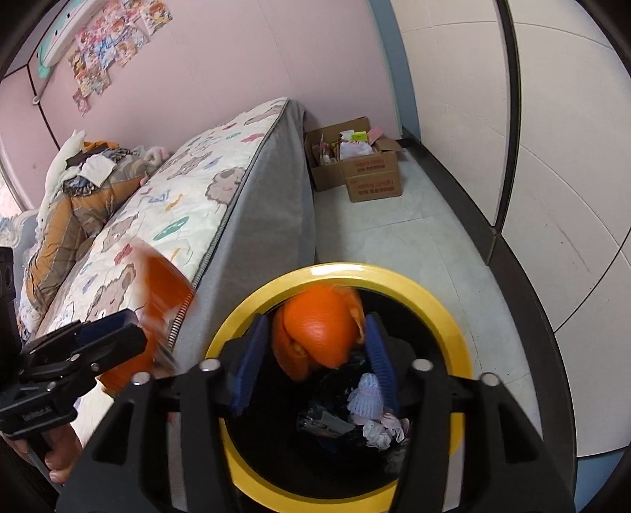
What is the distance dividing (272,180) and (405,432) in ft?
2.07

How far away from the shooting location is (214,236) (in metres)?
0.40

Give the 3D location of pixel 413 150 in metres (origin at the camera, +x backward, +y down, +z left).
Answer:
(-1.358, -0.671, -0.613)

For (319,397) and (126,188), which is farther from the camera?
(126,188)

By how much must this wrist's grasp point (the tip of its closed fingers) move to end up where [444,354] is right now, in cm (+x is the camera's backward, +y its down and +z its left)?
(-5.9, 5.4, -11.7)

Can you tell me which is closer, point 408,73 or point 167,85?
point 408,73

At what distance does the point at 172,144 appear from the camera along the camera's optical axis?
1475 millimetres

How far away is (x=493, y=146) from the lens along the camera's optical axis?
1.673 feet

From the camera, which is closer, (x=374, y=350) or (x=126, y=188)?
(x=374, y=350)

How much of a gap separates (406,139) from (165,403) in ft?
5.61

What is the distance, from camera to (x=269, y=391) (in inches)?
12.20

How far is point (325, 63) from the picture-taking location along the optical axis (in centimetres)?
114.7

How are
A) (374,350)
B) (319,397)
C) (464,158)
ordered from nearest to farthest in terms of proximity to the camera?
1. (374,350)
2. (319,397)
3. (464,158)

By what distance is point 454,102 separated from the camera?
623 millimetres

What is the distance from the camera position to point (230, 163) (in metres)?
0.61

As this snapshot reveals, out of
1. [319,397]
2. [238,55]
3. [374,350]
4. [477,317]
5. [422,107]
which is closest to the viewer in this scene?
[374,350]

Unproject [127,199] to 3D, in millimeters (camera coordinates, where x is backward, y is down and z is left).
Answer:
(-1191, -369, 1231)

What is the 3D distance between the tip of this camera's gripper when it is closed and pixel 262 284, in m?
0.30

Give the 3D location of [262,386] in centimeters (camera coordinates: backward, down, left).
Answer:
(-29.9, 18.3, 7.7)

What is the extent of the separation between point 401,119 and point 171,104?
63.73 inches

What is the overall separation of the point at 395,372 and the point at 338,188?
140.8cm

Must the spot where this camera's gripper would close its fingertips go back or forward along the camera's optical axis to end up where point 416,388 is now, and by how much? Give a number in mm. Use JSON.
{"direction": "back", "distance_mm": 61}

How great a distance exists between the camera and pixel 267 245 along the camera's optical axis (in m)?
0.48

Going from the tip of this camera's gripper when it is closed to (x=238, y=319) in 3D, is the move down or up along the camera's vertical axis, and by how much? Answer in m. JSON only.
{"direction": "down", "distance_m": 0.038}

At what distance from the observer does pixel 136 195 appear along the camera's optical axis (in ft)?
3.23

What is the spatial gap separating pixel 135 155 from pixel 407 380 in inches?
74.41

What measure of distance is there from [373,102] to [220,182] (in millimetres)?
1310
